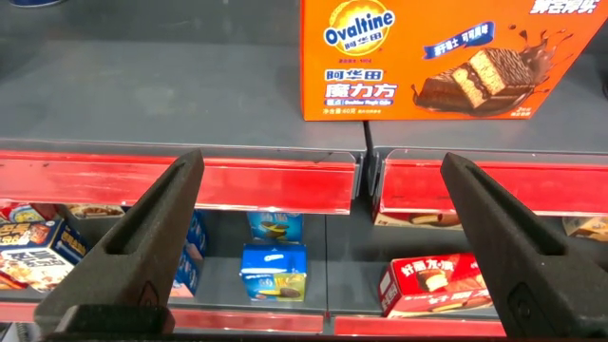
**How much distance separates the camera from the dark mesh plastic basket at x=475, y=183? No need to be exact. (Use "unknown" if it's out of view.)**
unknown

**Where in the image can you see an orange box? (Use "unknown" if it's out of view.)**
x=447, y=57

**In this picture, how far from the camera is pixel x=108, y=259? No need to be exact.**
Roughly 7 cm

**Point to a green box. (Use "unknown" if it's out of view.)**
unknown

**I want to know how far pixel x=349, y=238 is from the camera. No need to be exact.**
Roughly 62 cm

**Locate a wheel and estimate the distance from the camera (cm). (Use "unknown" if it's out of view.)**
unknown

